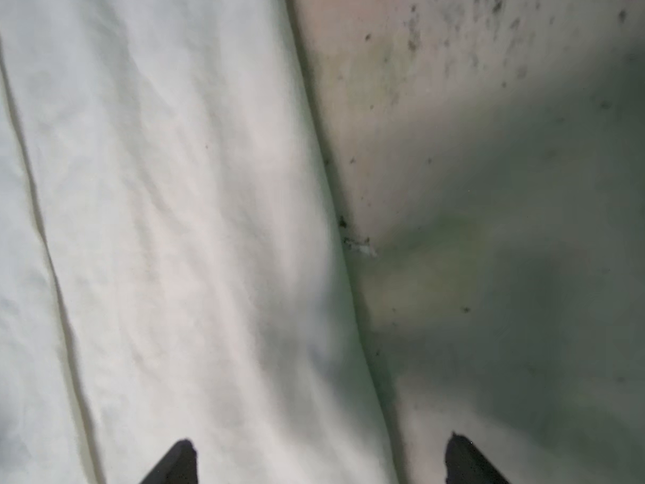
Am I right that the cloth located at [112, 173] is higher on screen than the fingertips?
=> Yes.
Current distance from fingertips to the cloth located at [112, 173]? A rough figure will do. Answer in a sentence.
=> The gap is 13 cm.
